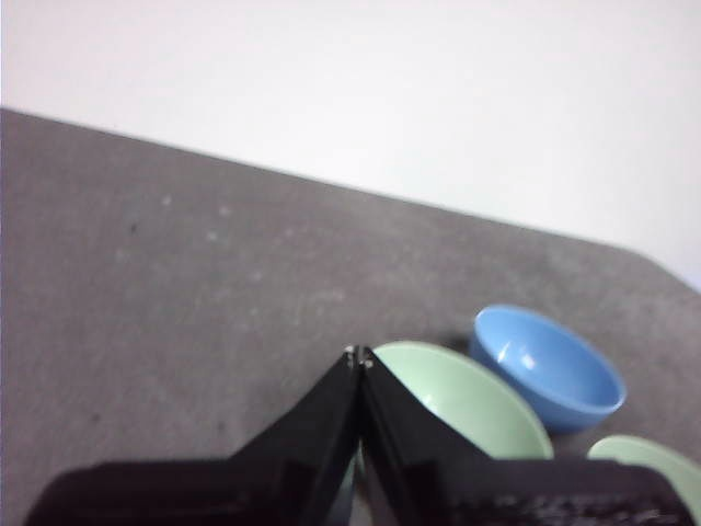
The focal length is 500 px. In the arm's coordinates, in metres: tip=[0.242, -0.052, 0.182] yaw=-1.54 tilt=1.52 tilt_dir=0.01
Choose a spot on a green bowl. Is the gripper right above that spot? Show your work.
Green bowl: at (471, 400)
Spot straight below the gripper: below the image
Error right in the image ≈ 0.137 m
Error up in the image ≈ 0.195 m
Image right, in the arm's axes = (cos(yaw), sin(yaw)) = (cos(-1.54), sin(-1.54)) = (0.031, -1.000)
Image up, in the arm's axes = (-sin(yaw), cos(yaw)) = (1.000, 0.031)
Move = error right · image right + error up · image up = 0.137 · (0.031, -1.000) + 0.195 · (1.000, 0.031) = (0.199, -0.131) m
New position = tip + move = (0.242, -0.052) + (0.199, -0.131) = (0.441, -0.183) m
Length of the move = √(0.199² + (-0.131)²) = 0.238 m
Lined up (within 0.02 m)? 0.238 ≥ 0.02, so no
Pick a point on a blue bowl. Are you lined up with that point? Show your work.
Blue bowl: at (549, 367)
Spot straight below the gripper: below the image
Error right in the image ≈ 0.250 m
Error up in the image ≈ 0.302 m
Image right, in the arm's axes = (cos(yaw), sin(yaw)) = (cos(-1.54), sin(-1.54)) = (0.031, -1.000)
Image up, in the arm's axes = (-sin(yaw), cos(yaw)) = (1.000, 0.031)
Move = error right · image right + error up · image up = 0.250 · (0.031, -1.000) + 0.302 · (1.000, 0.031) = (0.310, -0.241) m
New position = tip + move = (0.242, -0.052) + (0.310, -0.241) = (0.552, -0.293) m
Length of the move = √(0.310² + (-0.241)²) = 0.393 m
Lined up (within 0.02 m)? 0.393 ≥ 0.02, so no
